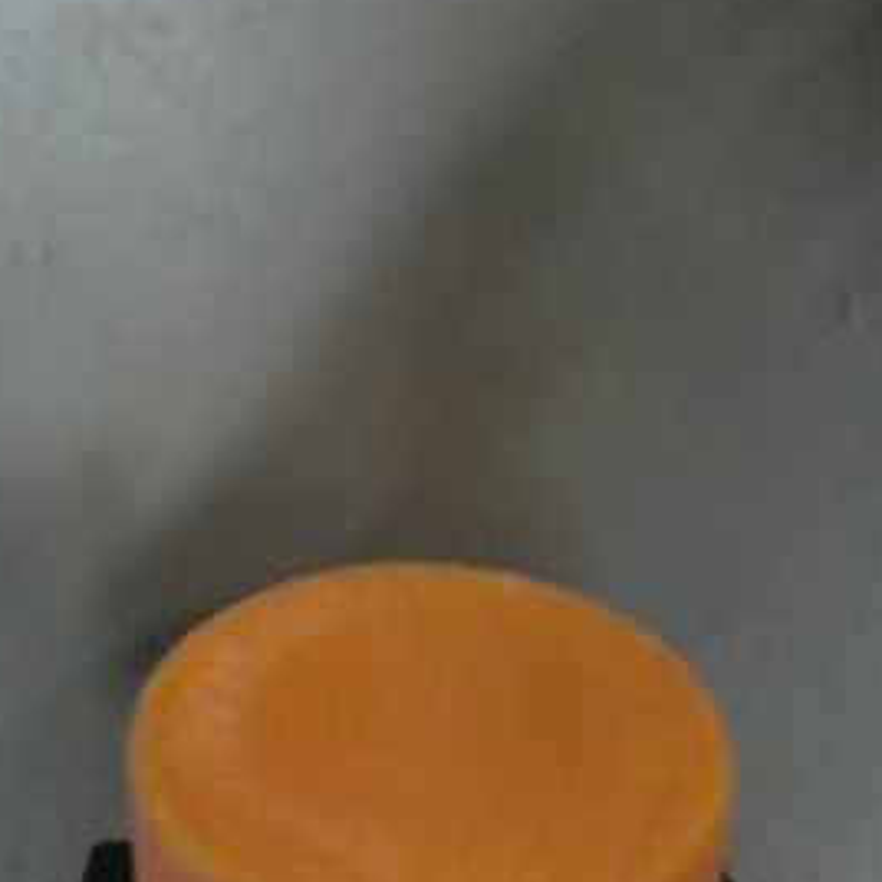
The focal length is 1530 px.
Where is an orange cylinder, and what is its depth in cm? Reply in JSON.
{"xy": [432, 784], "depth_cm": 11.5}
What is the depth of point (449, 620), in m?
0.131
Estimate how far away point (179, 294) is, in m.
0.135
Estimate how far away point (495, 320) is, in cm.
13.6
